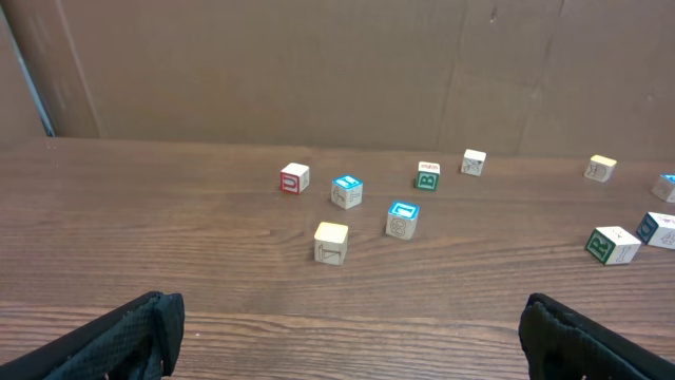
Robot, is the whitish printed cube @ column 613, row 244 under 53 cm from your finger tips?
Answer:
yes
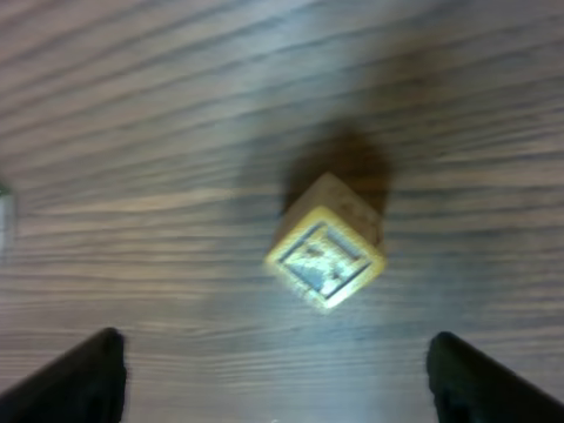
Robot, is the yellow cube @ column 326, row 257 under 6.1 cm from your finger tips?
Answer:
yes
